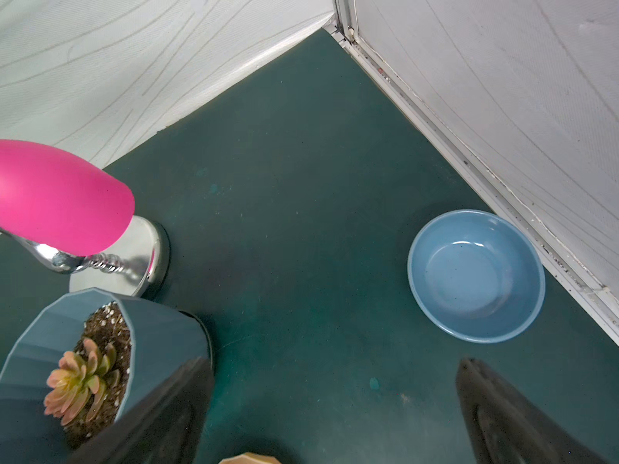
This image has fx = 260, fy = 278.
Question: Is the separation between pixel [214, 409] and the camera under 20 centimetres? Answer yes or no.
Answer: no

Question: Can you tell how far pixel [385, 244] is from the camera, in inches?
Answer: Maybe 12.6 inches.

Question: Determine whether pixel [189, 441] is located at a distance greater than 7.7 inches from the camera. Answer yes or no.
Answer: no

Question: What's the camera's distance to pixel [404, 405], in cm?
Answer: The camera is 26.2 centimetres from pixel [404, 405].

